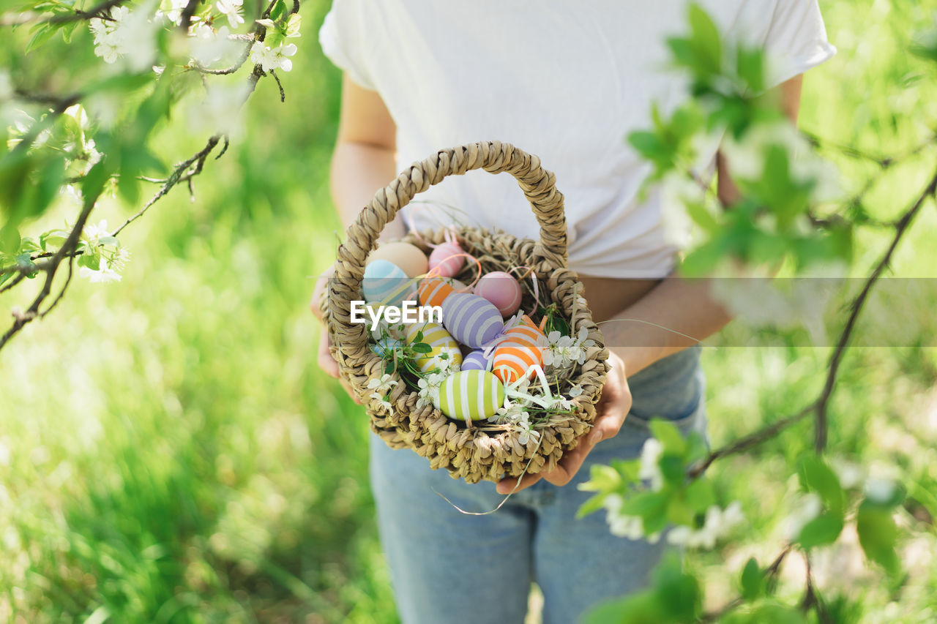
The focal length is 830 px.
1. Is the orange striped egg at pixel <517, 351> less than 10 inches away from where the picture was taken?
no
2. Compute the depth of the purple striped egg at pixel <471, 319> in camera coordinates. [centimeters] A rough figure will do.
80 centimeters
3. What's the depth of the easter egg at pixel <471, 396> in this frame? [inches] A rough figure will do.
28 inches
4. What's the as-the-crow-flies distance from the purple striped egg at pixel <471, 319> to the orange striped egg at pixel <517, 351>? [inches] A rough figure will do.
3 inches
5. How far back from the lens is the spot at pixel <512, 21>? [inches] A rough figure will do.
30 inches
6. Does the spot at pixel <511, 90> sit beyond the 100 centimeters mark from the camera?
no
